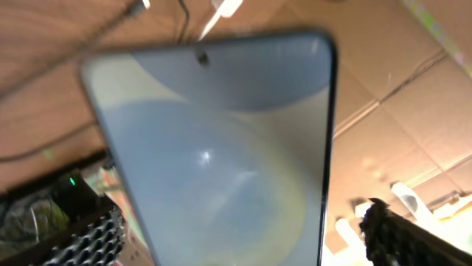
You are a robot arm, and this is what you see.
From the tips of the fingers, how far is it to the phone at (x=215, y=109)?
Around 0.05 meters.
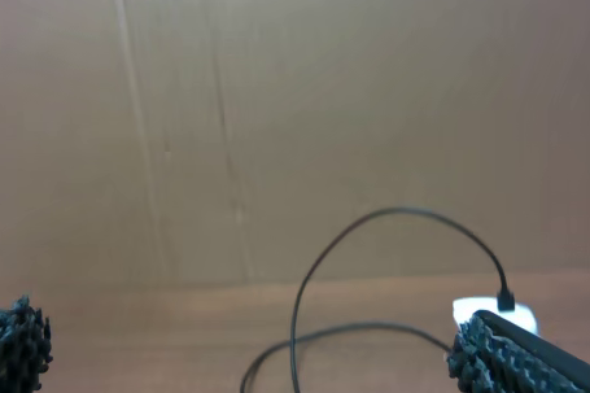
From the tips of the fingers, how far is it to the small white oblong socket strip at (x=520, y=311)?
Around 0.40 meters.
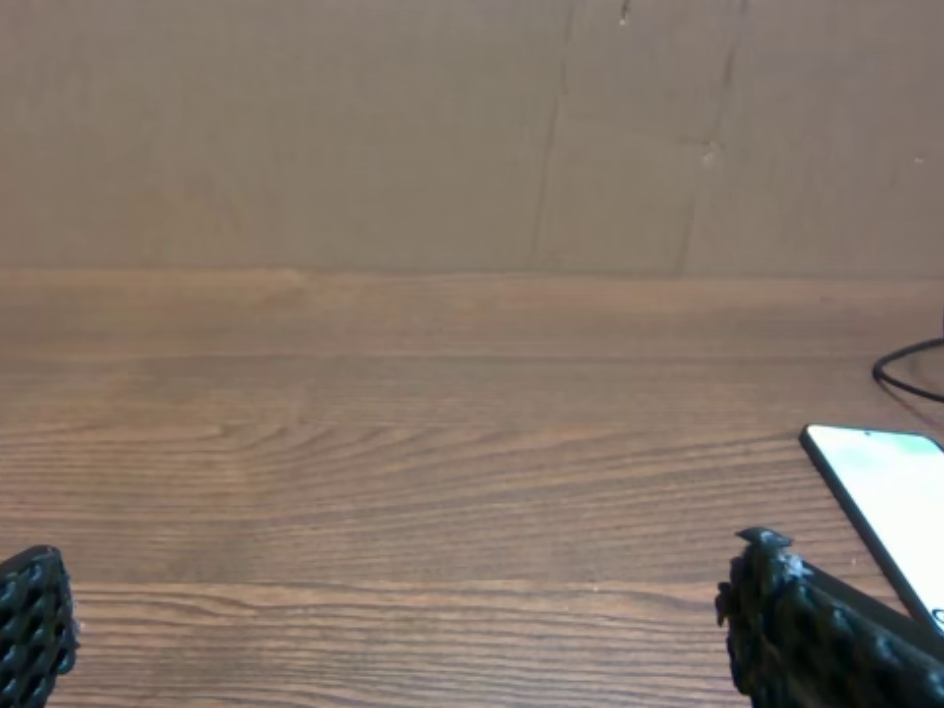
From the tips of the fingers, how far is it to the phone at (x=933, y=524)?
Around 0.37 meters.
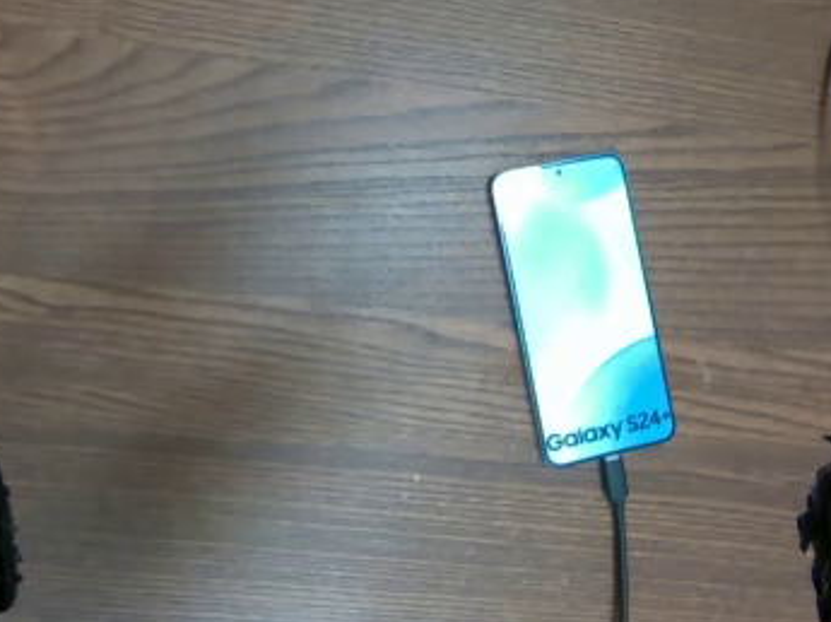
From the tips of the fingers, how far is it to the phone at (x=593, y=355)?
Around 0.34 meters.
